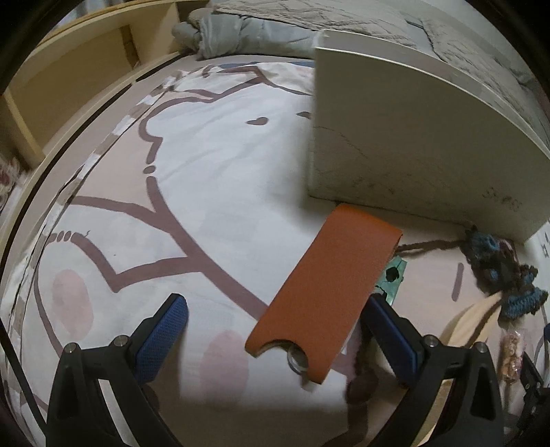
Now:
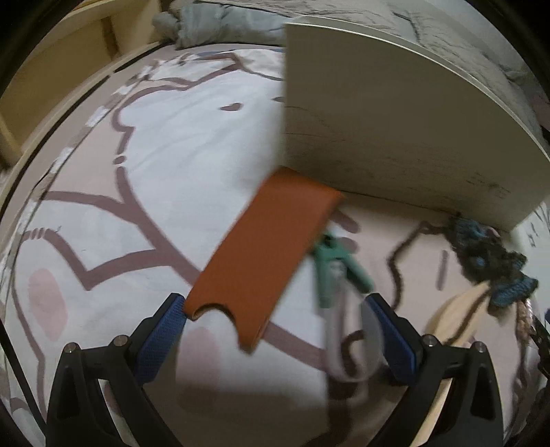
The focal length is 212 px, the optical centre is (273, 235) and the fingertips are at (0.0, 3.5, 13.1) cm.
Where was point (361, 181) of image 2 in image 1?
[382, 196]
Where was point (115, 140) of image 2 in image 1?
[143, 150]
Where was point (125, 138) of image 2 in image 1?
[154, 148]
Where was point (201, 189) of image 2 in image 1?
[232, 202]
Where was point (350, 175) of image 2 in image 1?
[372, 191]
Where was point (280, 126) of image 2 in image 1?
[306, 142]
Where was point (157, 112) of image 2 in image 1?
[184, 124]
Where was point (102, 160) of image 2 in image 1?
[131, 169]
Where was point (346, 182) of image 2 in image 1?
[369, 197]
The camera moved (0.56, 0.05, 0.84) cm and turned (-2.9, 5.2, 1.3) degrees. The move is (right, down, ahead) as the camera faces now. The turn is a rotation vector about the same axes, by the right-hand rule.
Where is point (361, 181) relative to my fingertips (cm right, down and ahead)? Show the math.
Match in image 1: (382, 196)
Lens distortion: too large to triangulate
Depth ≈ 13.8 cm
Right of the camera ≈ 6.3 cm
Down from the camera ≈ -3.9 cm
From the fingertips = (right, down, depth) - fingertips = (6.3, -3.9, 13.8) - (0.0, 3.5, 13.1) = (6.3, -7.4, 0.7) cm
Would the fingertips close on that exact spot? no
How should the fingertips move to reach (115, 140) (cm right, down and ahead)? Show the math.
Match in image 1: (143, 150)
Lens distortion: too large to triangulate
Depth ≈ 15.9 cm
Right of the camera ≈ -16.5 cm
Down from the camera ≈ -9.9 cm
From the fingertips = (right, down, depth) - fingertips = (-16.5, -9.9, 15.9) - (0.0, 3.5, 13.1) = (-16.5, -13.4, 2.8) cm
Would the fingertips close on that exact spot? no
